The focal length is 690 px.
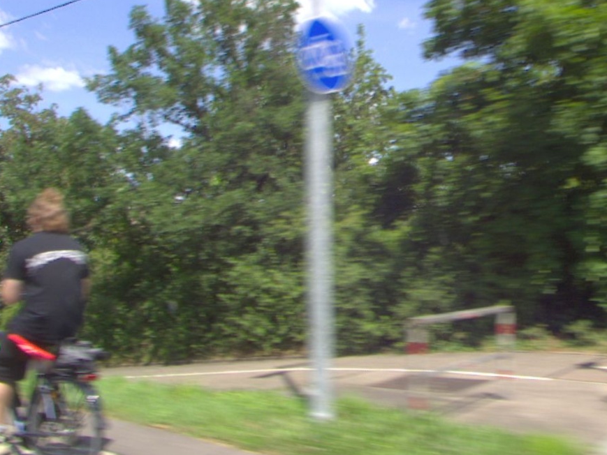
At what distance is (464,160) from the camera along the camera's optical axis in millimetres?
12540

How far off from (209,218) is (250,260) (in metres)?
1.22

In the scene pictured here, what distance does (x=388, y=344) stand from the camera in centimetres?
1205

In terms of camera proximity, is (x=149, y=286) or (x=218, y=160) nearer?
(x=218, y=160)

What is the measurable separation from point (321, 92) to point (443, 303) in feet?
20.6

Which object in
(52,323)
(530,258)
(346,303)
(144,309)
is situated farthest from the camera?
(144,309)

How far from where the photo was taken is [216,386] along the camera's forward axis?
360 inches

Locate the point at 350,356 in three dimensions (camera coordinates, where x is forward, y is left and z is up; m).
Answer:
(12.14, -0.85, -2.21)

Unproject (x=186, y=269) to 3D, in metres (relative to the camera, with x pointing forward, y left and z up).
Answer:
(17.16, 2.81, -0.99)

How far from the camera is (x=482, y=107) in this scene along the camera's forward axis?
11099 millimetres

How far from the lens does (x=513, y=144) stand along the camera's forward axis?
31.5ft

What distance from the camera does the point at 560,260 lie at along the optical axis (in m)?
11.7

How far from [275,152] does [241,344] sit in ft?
17.4

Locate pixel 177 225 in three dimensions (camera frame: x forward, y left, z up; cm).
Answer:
(1440, 253, 4)

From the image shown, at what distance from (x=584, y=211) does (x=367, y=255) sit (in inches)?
156

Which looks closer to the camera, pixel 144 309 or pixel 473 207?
pixel 473 207

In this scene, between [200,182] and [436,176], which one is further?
[200,182]

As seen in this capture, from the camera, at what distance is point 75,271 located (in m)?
4.28

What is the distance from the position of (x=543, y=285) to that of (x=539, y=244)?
0.61 m

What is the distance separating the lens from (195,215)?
14473mm

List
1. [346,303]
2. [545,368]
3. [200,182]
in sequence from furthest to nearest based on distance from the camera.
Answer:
[200,182] → [346,303] → [545,368]

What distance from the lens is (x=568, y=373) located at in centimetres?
793

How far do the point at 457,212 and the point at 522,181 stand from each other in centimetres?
123
